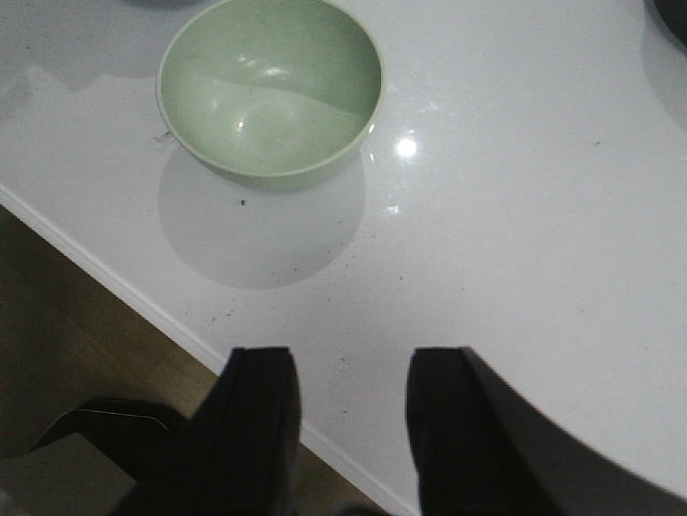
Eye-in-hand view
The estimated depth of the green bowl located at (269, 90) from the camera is 15 inches.
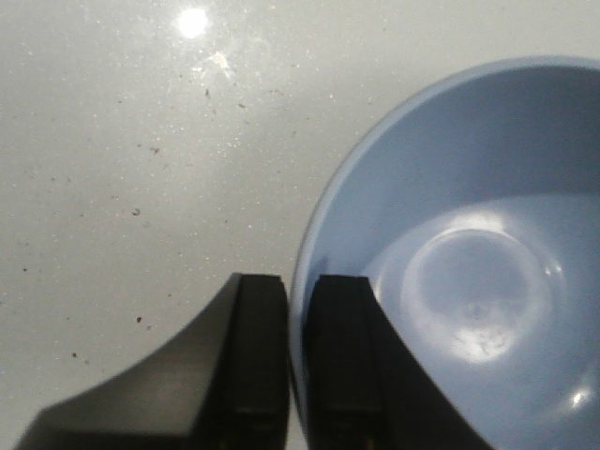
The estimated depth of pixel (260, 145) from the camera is 7 inches.
